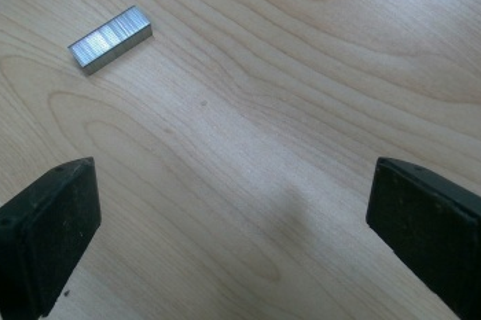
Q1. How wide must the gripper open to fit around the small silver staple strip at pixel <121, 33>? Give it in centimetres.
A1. 1.4 centimetres.

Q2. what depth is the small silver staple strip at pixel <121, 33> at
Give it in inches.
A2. 5.2 inches.

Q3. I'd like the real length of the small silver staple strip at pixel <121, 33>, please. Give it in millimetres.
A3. 36 millimetres.

